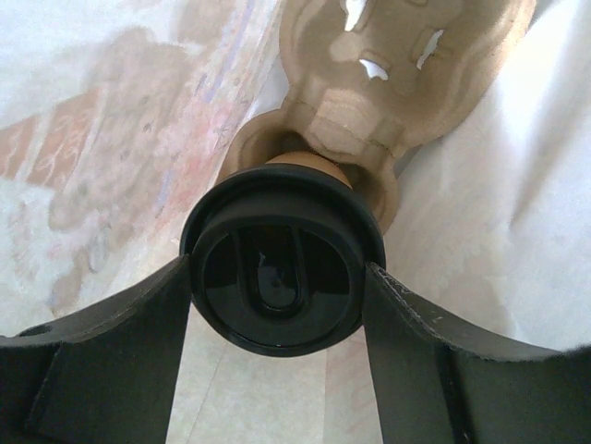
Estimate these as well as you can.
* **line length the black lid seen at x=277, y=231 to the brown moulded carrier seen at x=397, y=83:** 0.137 m
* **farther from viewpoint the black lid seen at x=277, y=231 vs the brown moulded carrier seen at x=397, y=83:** the brown moulded carrier
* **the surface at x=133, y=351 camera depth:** 0.086 m
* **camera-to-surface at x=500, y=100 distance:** 0.196 m
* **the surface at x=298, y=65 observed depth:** 0.231 m
